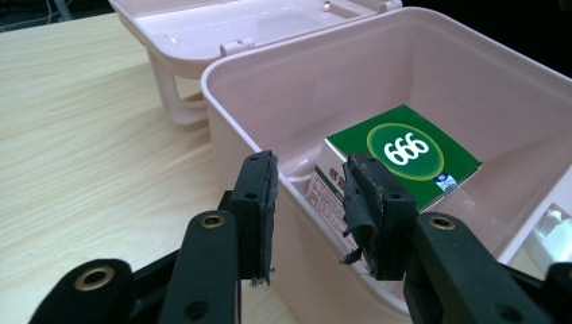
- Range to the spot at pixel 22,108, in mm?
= 292
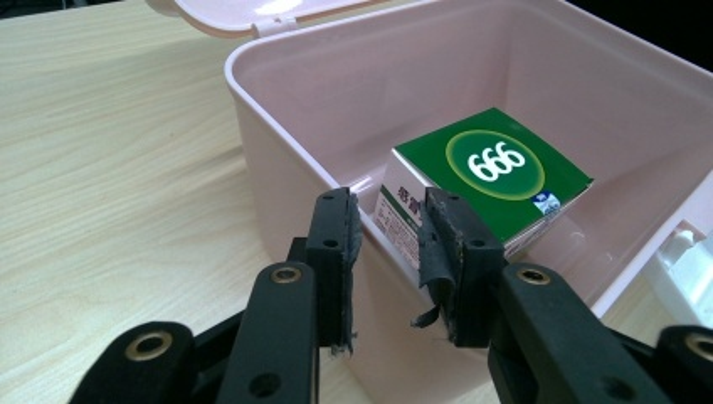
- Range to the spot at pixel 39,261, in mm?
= 216
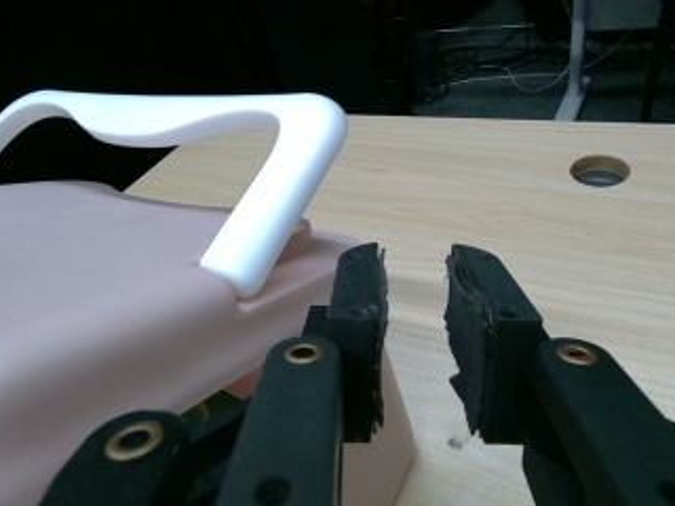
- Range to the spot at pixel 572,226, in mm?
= 359
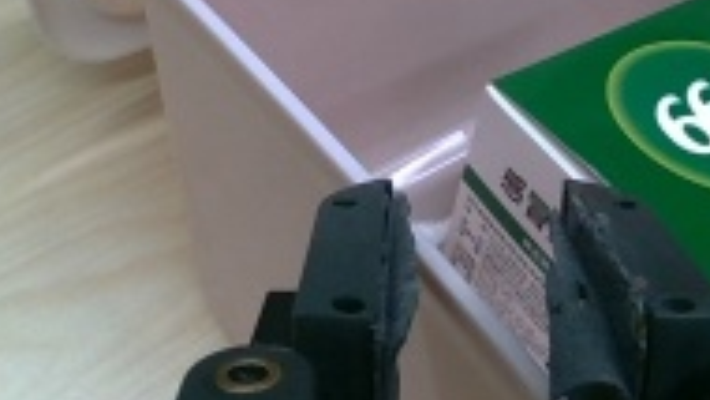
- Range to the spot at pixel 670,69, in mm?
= 202
